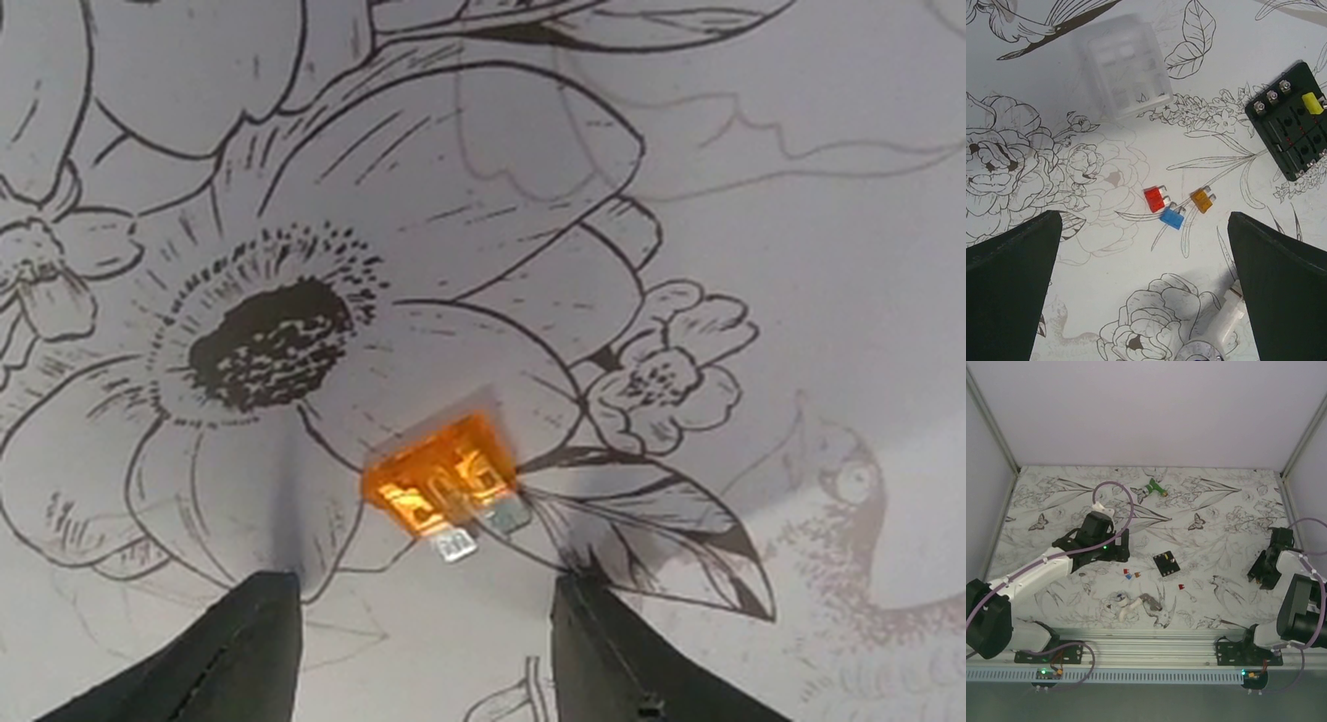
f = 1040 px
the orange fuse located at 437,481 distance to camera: 14 centimeters
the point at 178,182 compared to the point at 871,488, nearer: The point at 178,182
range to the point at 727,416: 14 centimeters
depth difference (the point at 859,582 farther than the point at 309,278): 2 centimeters
